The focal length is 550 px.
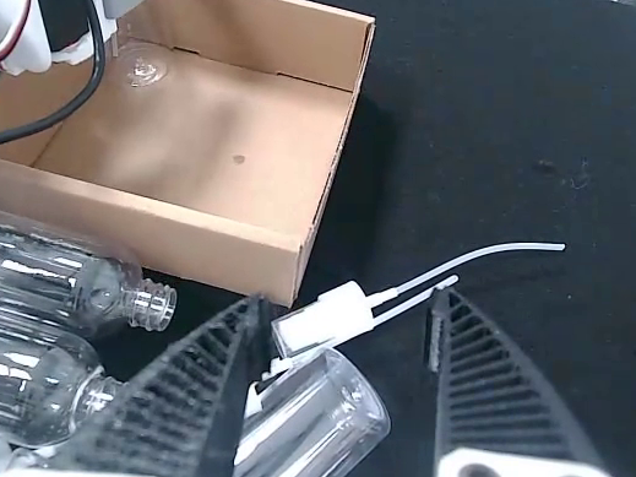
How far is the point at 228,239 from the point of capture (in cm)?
21.1

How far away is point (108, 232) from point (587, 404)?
0.703 feet

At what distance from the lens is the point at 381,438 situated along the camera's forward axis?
0.223 meters

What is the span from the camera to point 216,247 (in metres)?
0.218

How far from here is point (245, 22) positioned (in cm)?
29.4

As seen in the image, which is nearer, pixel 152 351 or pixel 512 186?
pixel 152 351

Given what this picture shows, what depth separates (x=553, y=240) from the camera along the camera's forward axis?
0.281 meters

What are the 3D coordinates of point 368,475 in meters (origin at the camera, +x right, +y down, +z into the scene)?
(0.019, 0.092, 0.221)

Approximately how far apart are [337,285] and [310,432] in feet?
0.223

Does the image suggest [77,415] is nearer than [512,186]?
Yes

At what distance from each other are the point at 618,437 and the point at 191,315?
0.186 metres

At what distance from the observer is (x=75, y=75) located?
283 millimetres

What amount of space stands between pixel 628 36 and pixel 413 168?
192 mm

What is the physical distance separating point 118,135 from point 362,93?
0.448 feet

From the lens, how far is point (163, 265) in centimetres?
24.6

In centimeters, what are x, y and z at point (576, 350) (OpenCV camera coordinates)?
(11.5, 5.0, 25.3)

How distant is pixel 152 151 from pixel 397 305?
146 millimetres

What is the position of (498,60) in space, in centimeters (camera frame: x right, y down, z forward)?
(11.1, -11.0, 34.3)

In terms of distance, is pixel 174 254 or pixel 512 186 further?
pixel 512 186

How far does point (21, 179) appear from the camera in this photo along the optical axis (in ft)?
0.700

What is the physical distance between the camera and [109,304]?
0.223 m
